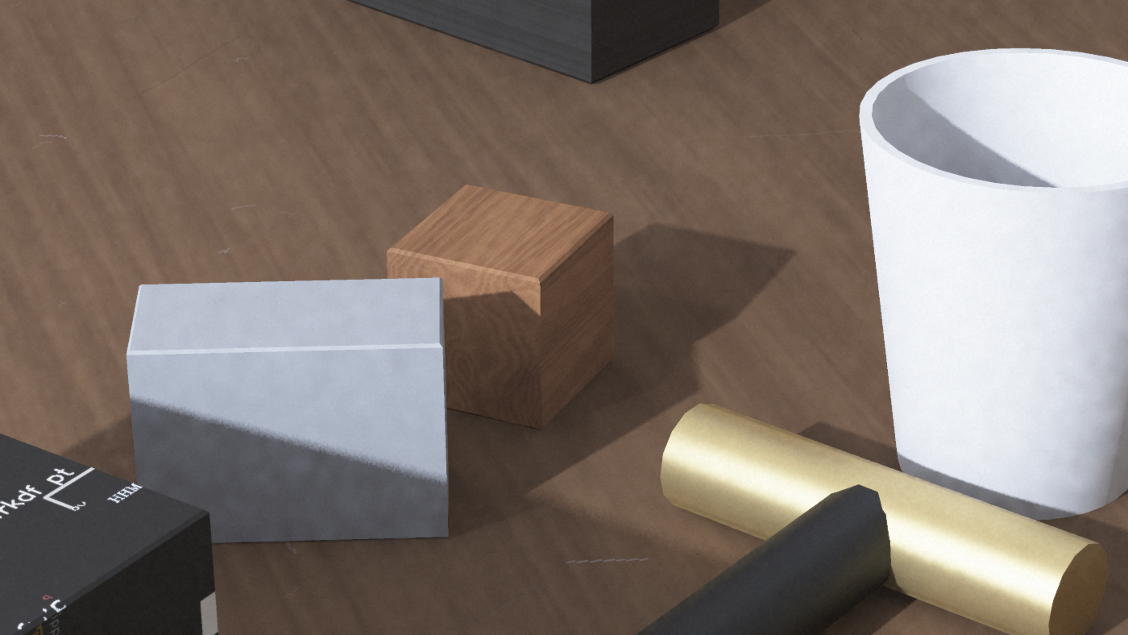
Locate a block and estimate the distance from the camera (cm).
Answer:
(516,299), 82.3 cm

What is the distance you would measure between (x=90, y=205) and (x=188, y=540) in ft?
1.210

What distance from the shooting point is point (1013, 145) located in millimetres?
823

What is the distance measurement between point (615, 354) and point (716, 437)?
0.096 meters

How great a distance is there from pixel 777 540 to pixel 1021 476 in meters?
0.080

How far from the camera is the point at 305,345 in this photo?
76.6cm

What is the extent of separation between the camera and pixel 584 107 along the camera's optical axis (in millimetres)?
1025

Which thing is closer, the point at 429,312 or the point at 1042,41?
the point at 429,312

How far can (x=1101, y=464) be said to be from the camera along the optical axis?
0.792m

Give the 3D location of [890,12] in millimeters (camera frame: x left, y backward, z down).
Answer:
(-111, -1093, -104)

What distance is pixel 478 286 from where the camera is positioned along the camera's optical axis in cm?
82.7

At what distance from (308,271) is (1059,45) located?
28.8cm

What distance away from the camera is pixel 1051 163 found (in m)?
0.823

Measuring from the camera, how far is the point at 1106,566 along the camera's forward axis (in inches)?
29.43

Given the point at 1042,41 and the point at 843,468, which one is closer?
the point at 843,468

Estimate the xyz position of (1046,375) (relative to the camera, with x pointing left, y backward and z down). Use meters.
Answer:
(-0.116, -0.771, 0.014)

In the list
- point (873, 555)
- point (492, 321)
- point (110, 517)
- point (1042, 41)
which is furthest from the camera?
point (1042, 41)

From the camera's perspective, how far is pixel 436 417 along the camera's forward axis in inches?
30.51
